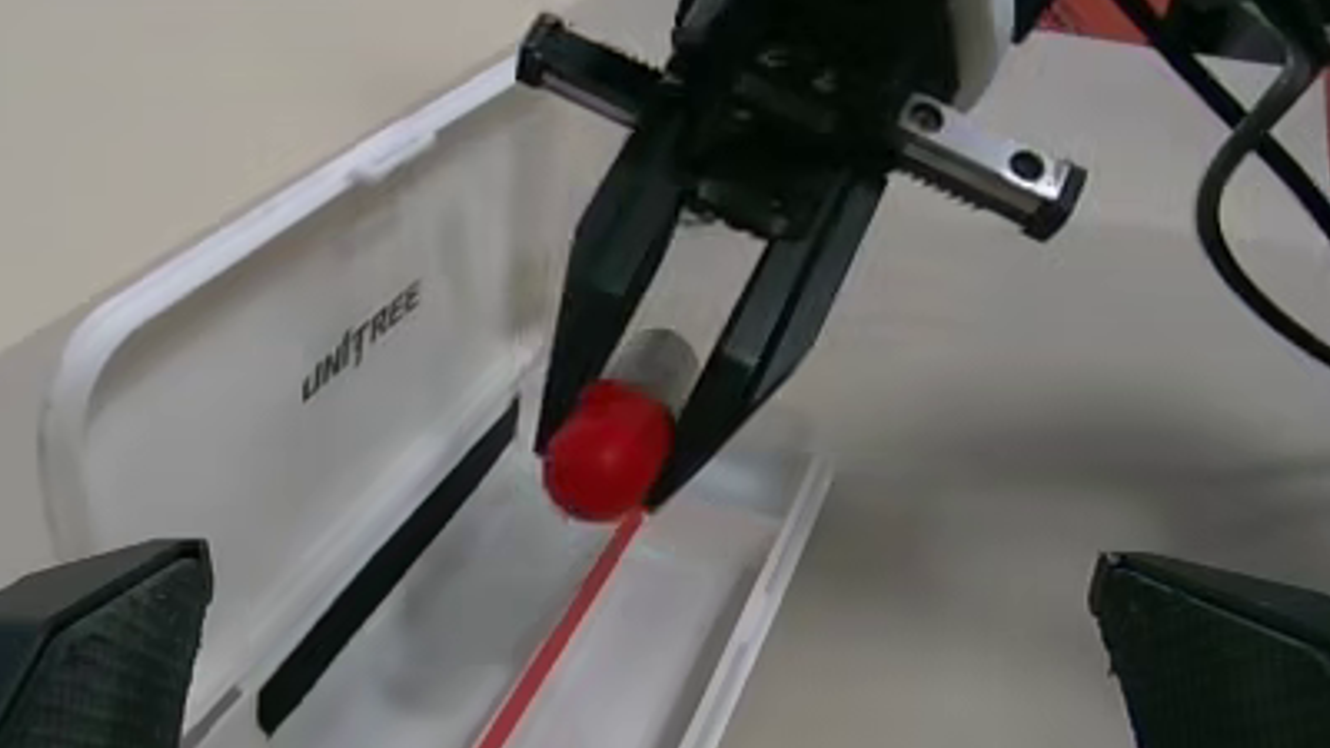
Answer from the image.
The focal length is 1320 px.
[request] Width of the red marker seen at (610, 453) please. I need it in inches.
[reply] 0.7 inches
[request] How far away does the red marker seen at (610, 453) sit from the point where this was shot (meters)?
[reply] 0.227 meters
